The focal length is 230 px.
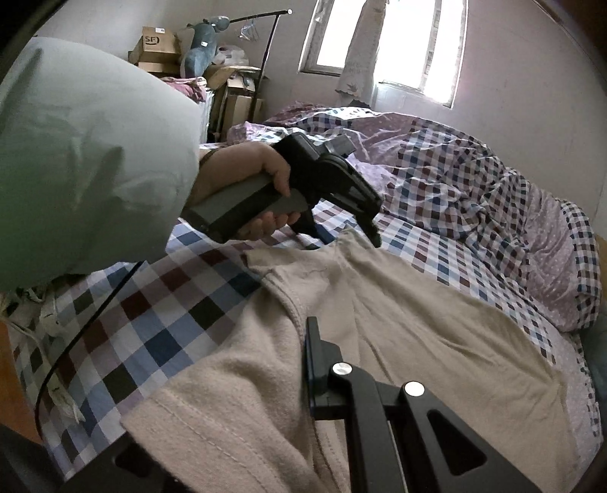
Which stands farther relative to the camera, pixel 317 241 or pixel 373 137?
pixel 373 137

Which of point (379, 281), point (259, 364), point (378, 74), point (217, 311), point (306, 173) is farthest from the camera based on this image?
point (378, 74)

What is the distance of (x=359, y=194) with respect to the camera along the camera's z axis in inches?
9.14

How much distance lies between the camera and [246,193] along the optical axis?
0.611 ft

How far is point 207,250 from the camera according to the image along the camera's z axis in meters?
0.240

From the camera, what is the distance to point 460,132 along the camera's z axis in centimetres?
64.4

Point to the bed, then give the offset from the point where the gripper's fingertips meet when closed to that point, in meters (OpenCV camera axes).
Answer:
(159,302), offset (-0.122, -0.002, 0.046)

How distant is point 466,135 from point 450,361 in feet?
2.990

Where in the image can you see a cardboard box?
(158, 39)

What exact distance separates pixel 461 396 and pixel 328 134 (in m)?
0.850

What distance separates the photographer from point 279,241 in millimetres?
319

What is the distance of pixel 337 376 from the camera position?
2.95 inches

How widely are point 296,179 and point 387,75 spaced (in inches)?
53.36

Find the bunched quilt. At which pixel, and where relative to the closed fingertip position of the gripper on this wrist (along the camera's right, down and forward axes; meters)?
(455, 178), offset (0.519, -0.319, 0.486)

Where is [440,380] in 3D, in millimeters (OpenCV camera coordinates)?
(128, 106, 164)

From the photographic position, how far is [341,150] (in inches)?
9.96

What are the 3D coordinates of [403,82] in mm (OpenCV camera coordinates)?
(600, -1045, 941)

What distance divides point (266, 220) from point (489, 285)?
479 millimetres

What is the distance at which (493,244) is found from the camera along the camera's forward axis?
48.9cm

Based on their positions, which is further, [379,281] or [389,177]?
[389,177]

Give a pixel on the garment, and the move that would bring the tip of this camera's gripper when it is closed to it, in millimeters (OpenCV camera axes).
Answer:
(398, 333), offset (93, 31, 73)
